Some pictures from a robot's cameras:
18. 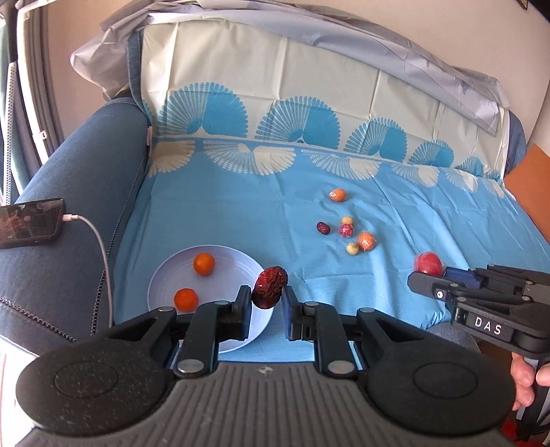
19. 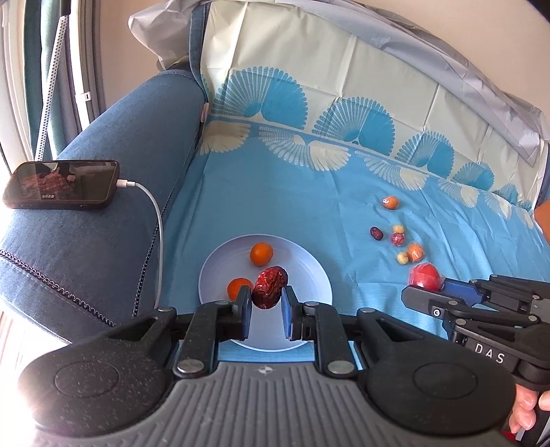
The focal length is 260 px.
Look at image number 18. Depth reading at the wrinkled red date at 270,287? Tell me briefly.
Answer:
Estimated at 146 millimetres.
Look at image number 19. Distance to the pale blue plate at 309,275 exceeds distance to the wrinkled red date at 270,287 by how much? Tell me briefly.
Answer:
Approximately 268 millimetres.
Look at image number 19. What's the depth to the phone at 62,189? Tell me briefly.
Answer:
Roughly 223 millimetres.
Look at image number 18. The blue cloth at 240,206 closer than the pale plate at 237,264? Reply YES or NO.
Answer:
NO
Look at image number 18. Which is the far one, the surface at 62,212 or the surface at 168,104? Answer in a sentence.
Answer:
The surface at 168,104 is the more distant one.
